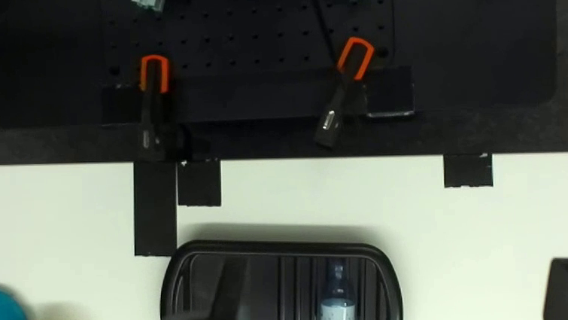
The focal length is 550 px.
Would you say the point at x=4, y=274 lies more than 50 inches from where the camera is? Yes or no?

no

Would you say the point at x=163, y=190 lies more than 50 inches from where the camera is? Yes or no?

no

Would you say the point at x=481, y=12 lies more than 8.9 inches from where the camera is? Yes or no?

yes

